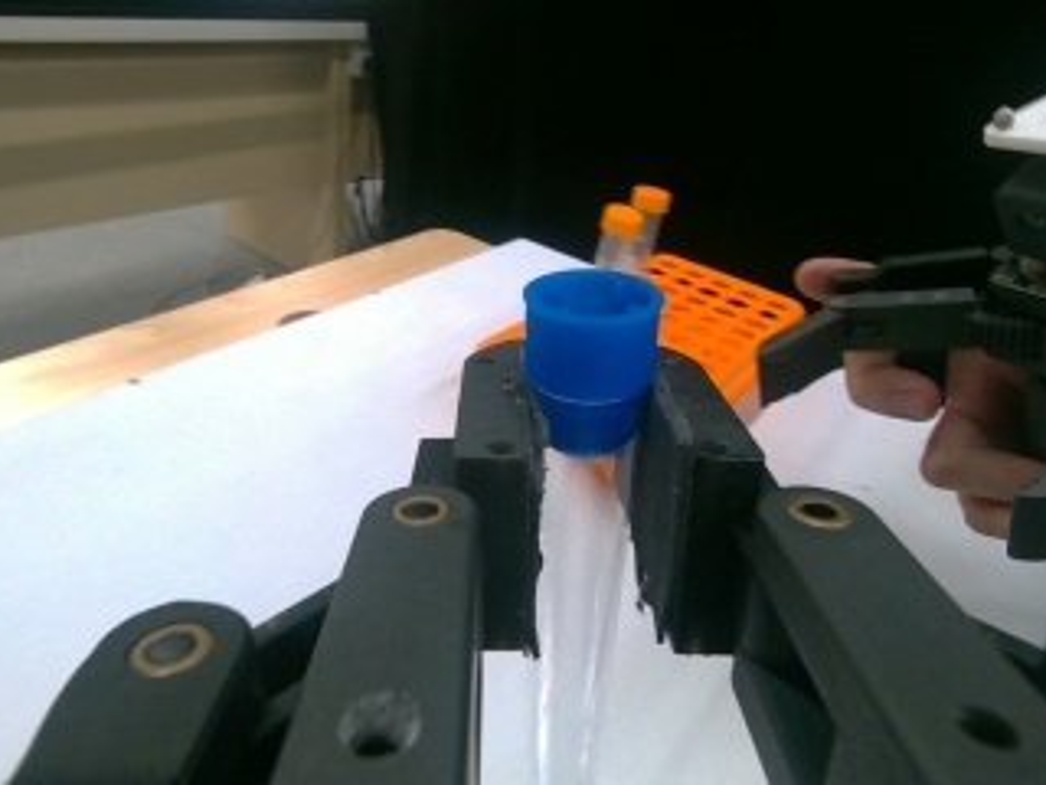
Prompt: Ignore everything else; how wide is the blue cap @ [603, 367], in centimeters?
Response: 2 centimeters

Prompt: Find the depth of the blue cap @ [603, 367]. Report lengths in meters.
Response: 0.09 meters

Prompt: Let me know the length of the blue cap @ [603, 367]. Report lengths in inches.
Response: 1 inch

